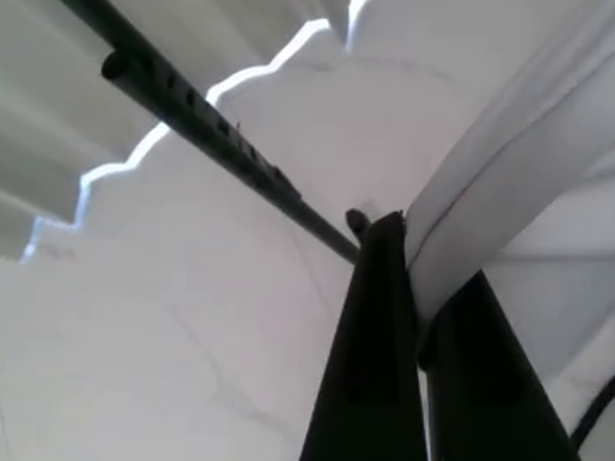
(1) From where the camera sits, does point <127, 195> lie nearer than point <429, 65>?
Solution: Nope.
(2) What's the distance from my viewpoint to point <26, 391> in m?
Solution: About 1.3 meters.
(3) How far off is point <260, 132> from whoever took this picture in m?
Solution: Depth: 1.3 meters.
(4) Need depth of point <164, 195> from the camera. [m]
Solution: Approximately 1.3 meters.
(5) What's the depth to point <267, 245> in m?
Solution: Close to 1.2 meters.
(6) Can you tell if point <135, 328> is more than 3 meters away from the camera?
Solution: Nope.
